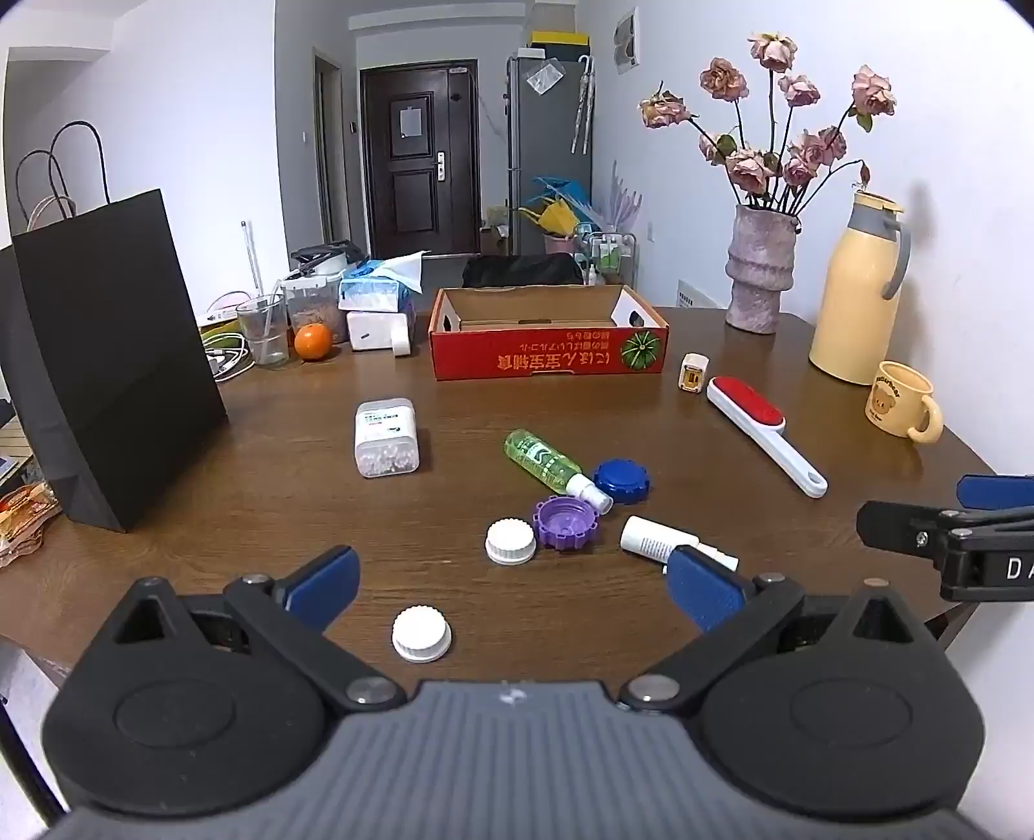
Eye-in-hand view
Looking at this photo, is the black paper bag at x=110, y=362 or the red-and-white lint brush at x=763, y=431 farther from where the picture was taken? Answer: the red-and-white lint brush
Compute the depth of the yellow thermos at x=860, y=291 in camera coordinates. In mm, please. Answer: approximately 597mm
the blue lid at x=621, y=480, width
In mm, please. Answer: approximately 54mm
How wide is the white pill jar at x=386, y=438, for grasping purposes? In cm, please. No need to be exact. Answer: approximately 7cm
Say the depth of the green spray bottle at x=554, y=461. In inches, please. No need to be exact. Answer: approximately 18in
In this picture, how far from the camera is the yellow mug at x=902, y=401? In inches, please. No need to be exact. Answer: approximately 20in
